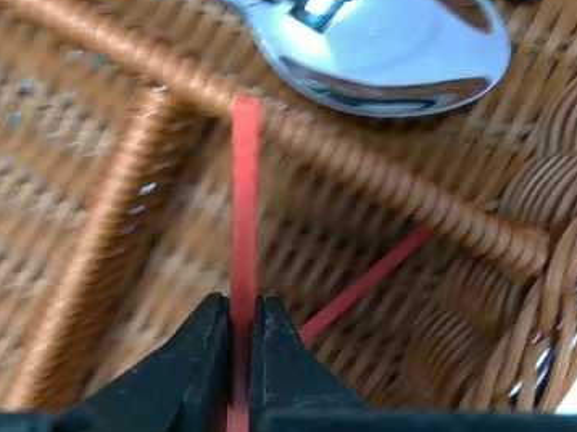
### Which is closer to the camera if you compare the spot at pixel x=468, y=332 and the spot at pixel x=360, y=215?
The spot at pixel x=468, y=332.

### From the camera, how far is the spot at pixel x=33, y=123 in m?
0.180 metres.

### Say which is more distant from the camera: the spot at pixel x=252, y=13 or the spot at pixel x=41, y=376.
The spot at pixel x=252, y=13.

